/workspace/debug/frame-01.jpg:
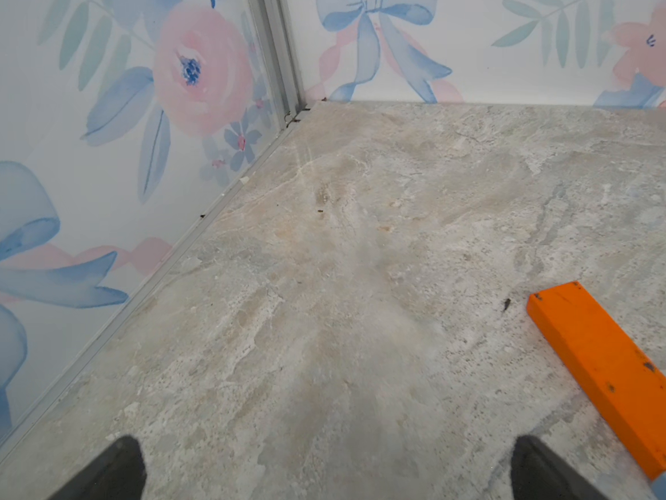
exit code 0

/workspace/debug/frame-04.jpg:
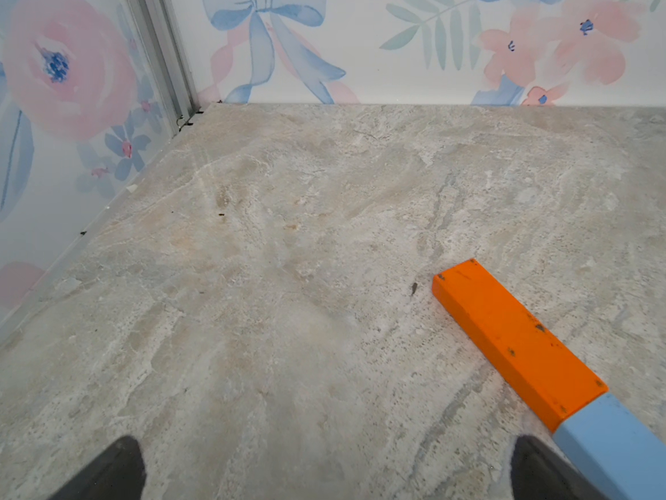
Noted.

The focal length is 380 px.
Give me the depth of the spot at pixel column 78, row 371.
215 millimetres.
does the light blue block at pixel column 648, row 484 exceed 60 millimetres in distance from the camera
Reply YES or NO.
YES.
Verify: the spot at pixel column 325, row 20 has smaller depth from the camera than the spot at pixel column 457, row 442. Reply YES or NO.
NO.
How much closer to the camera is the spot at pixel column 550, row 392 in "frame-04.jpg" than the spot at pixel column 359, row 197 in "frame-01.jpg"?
157 millimetres.
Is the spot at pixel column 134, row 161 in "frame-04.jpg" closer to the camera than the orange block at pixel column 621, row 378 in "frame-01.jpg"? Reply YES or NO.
NO.
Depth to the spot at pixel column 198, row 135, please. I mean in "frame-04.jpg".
395 millimetres.
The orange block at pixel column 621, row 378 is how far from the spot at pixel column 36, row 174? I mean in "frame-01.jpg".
374 millimetres.
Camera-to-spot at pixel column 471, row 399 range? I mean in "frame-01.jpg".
199 millimetres.
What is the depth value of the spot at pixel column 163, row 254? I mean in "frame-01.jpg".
385 millimetres.
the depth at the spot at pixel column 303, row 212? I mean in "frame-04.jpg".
296 millimetres.
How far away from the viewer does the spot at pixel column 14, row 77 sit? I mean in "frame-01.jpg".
250 millimetres.
